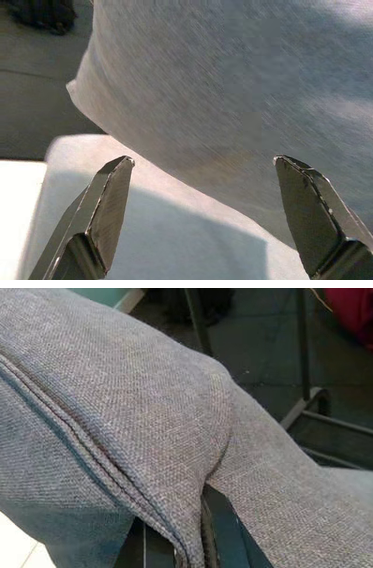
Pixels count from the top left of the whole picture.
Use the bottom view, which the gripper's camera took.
Prompt: Pixel (x=260, y=465) is how far from the camera in metres? Answer in JSON.
Response: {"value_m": 0.135}

Prompt: Tell me the distance from the camera to pixel (x=148, y=435). [metres] Answer in JSON.
Response: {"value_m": 0.096}

Prompt: Let me check the distance from pixel (x=171, y=381) to pixel (x=168, y=487). [metres] Answer in JSON.
Response: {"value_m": 0.047}

